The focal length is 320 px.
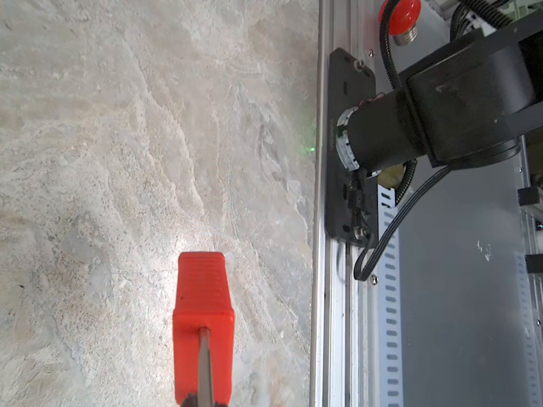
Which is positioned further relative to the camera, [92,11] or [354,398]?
[354,398]

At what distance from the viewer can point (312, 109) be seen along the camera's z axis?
36.1cm

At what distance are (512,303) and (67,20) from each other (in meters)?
0.689

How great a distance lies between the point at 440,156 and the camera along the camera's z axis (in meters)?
0.298

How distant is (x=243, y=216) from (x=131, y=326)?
12.1 centimetres

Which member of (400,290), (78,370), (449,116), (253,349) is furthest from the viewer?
(400,290)

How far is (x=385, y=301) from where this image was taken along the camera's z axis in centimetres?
37.3

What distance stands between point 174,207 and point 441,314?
1.222 feet

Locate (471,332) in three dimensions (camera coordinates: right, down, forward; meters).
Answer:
(0.256, 0.163, 0.489)

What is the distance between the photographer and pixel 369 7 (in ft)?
1.542

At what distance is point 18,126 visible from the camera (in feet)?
0.547

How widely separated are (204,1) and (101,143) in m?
0.162

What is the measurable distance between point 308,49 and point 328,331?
0.274 metres

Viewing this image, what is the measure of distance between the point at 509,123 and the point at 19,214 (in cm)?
32.0

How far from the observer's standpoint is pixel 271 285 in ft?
0.906

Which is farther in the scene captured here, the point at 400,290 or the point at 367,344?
the point at 400,290

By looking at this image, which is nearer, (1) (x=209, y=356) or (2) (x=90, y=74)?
(1) (x=209, y=356)

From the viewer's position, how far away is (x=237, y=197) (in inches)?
10.63

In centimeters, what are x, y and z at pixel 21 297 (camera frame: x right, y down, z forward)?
(-13.8, 4.9, 15.0)

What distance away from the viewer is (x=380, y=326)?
0.358 meters

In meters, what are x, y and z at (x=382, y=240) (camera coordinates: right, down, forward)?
(0.095, 0.033, 0.321)

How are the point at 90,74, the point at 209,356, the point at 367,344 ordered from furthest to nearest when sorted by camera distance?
the point at 367,344 → the point at 90,74 → the point at 209,356

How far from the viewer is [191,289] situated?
111mm
